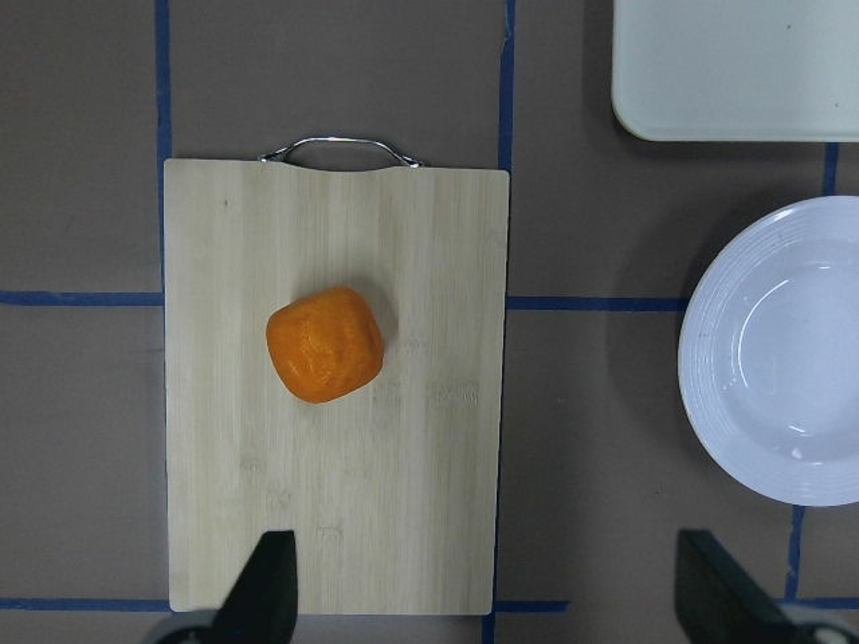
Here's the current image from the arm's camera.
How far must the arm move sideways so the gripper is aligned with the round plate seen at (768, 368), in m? right by 0.236 m
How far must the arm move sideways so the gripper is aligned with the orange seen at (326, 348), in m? left by 0.079 m
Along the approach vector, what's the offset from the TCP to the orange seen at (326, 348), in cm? 22.4 cm
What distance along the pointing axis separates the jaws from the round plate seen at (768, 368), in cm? 30.8 cm
